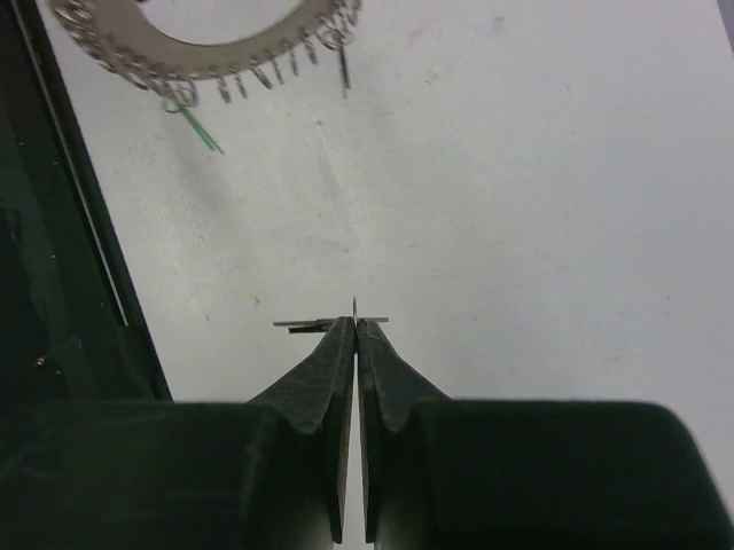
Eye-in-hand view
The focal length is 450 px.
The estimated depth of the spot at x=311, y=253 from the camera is 17.8 in.
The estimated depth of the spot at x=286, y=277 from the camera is 17.7 in.
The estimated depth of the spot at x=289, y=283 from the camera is 17.7 in.
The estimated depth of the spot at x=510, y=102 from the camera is 18.9 in.
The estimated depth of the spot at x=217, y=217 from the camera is 17.4 in.
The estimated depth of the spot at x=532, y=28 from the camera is 19.0 in.
